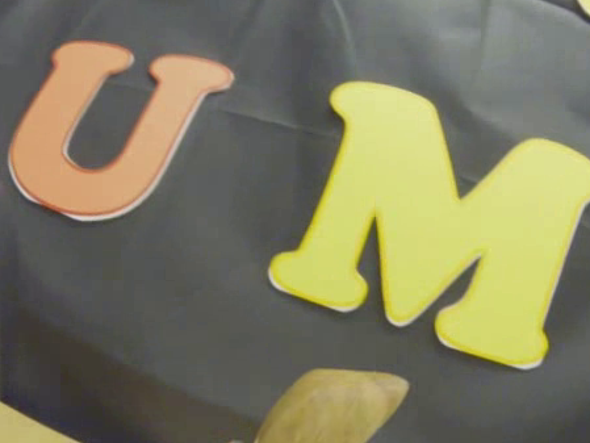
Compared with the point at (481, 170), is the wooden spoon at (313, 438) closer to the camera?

yes

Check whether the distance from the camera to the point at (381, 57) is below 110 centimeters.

yes

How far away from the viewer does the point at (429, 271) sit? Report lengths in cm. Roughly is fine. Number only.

47

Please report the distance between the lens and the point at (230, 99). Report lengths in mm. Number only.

565

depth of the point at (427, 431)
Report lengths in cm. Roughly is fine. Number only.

43

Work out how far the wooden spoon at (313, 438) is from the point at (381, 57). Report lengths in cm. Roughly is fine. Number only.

57

